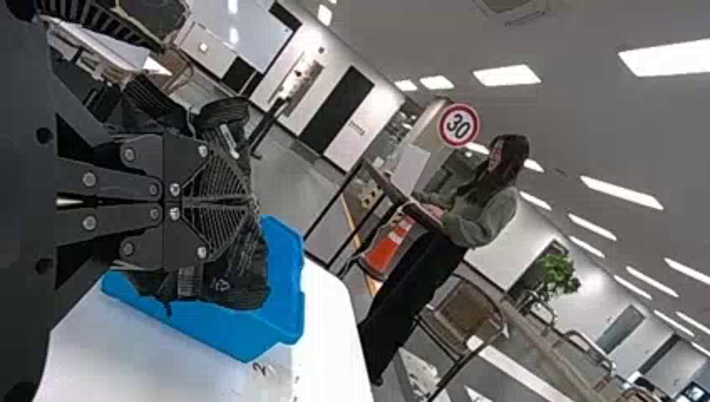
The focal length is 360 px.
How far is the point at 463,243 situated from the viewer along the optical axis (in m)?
1.852

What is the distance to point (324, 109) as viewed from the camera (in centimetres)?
624.1

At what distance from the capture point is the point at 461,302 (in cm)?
252.0

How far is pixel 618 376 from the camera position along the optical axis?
558.9cm

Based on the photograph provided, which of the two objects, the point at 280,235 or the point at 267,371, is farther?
the point at 280,235

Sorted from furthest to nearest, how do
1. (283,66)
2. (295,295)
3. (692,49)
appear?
1. (283,66)
2. (692,49)
3. (295,295)

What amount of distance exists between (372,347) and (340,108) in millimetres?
4887

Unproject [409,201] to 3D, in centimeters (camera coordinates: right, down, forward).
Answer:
(23.9, 1.1, 176.8)

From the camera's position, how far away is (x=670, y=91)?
8.637 ft

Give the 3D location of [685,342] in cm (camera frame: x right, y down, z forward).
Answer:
(490.0, 215.3, 543.7)

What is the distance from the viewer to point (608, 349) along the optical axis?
18.827 feet

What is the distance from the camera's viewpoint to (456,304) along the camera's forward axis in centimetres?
253.4

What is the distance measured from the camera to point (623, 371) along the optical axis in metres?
5.585

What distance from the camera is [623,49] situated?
246.5 cm

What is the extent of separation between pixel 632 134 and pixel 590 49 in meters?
1.087

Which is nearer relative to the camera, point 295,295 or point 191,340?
point 191,340

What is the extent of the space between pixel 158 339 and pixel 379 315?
1751 mm

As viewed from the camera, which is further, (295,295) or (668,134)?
(668,134)

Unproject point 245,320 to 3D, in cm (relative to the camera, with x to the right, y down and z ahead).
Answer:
(-12.4, 13.1, 39.0)

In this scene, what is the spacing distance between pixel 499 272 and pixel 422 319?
418.5 centimetres

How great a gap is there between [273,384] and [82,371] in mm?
200

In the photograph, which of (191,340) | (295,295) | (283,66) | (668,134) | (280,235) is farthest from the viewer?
(283,66)

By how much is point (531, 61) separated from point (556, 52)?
355 mm
